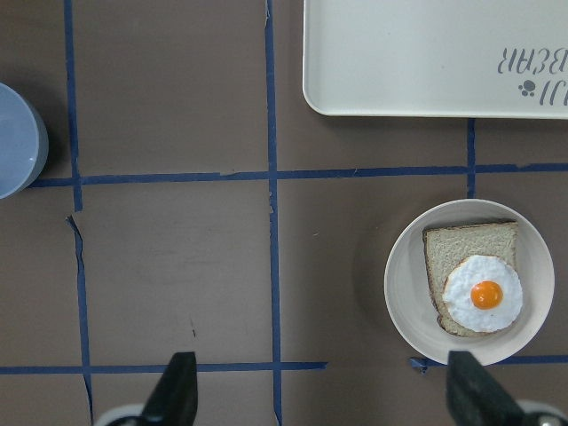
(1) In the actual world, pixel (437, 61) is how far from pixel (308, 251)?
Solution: 0.27 m
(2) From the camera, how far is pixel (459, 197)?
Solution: 0.50 m
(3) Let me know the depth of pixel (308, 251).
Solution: 0.51 m
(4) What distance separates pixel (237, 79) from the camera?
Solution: 0.49 m
